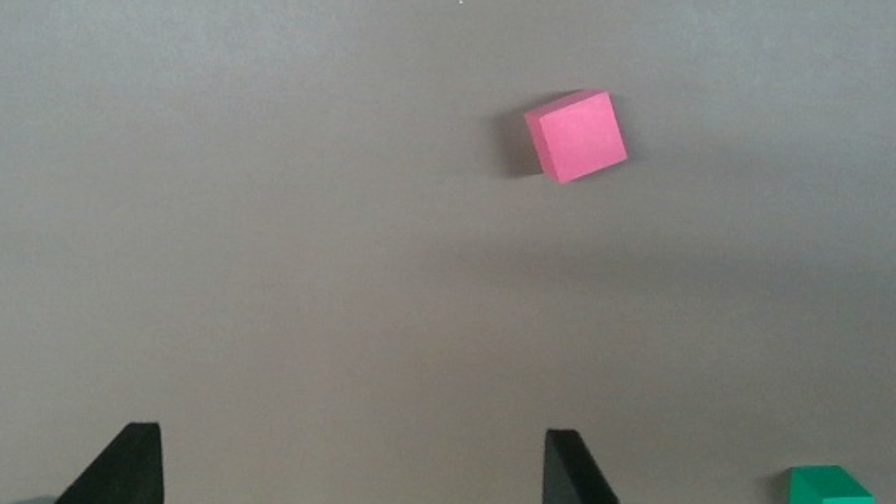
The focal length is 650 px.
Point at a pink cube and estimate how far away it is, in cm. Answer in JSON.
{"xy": [574, 128], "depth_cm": 53.0}
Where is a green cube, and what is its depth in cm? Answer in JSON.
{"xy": [831, 501], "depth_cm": 61.5}
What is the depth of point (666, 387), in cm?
64.5
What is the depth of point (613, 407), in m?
0.650
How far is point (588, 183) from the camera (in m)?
0.600
